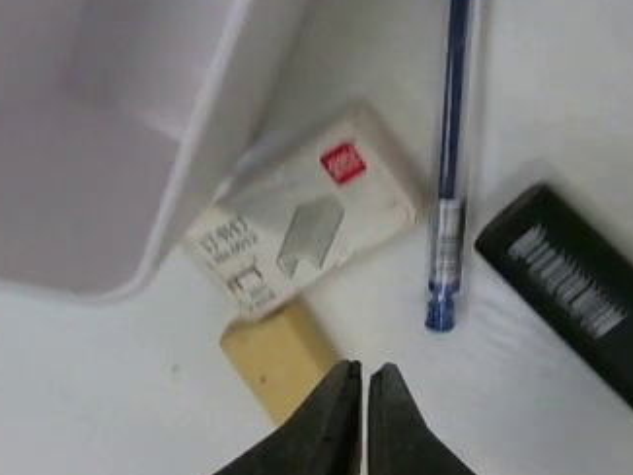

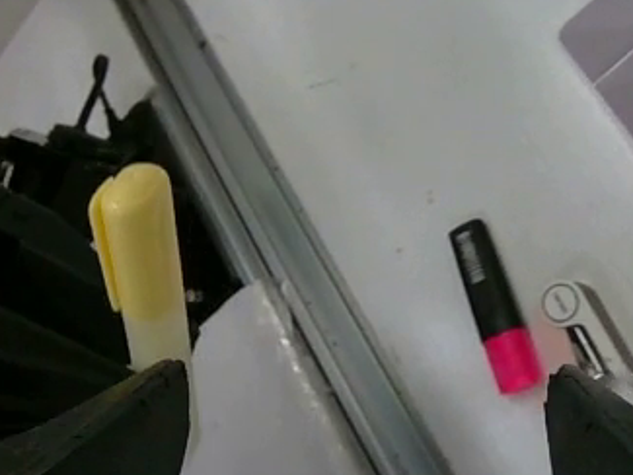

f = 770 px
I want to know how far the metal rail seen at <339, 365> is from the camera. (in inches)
20.4 inches.

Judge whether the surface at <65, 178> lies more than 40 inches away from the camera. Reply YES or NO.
NO.

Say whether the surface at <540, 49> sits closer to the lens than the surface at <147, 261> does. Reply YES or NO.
NO.

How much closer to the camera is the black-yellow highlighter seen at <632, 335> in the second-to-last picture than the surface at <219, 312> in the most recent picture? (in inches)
15.7 inches.

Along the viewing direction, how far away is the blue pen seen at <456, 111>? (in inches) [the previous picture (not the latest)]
6.9 inches.

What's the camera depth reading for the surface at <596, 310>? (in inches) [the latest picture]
15.5 inches.

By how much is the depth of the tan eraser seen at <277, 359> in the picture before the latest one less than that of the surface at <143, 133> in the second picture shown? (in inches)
17.9 inches.

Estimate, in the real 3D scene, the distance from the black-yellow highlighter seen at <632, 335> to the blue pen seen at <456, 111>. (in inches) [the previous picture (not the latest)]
2.7 inches.

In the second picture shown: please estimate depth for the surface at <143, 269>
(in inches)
8.4 inches.

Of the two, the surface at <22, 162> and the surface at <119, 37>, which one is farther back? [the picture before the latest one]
The surface at <119, 37>.

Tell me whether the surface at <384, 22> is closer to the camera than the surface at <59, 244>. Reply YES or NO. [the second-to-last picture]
NO.

